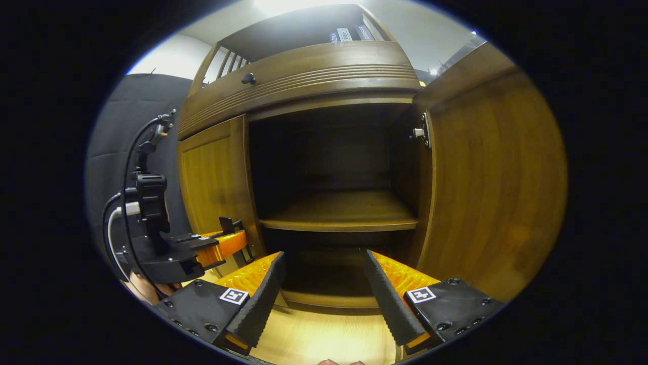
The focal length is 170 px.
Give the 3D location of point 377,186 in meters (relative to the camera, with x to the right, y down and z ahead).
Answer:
(0.185, 0.000, 0.548)

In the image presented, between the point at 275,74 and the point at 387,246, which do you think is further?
the point at 387,246

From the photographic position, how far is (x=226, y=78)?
218 mm

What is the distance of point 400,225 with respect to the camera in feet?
0.752

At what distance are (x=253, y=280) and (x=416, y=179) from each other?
27.5 cm

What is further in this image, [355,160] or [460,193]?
[355,160]

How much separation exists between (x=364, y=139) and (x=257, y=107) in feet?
1.305

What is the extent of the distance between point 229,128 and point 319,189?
0.406 m

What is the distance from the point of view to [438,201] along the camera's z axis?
6.71 inches

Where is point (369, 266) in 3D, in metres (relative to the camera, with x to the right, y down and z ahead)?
(0.040, 0.082, 0.127)

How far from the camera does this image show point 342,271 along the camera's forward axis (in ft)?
1.544

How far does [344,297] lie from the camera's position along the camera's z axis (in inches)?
13.67

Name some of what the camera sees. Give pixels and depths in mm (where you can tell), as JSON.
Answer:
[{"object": "small dark knob", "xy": [248, 78], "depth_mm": 194}, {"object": "cable", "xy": [126, 168]}]

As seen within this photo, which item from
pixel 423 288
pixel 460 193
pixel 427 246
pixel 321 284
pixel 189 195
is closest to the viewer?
pixel 423 288

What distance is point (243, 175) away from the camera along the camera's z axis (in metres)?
0.241

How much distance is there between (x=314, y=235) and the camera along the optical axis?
0.647 m

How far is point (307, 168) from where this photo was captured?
586mm

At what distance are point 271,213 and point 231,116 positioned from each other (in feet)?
0.793
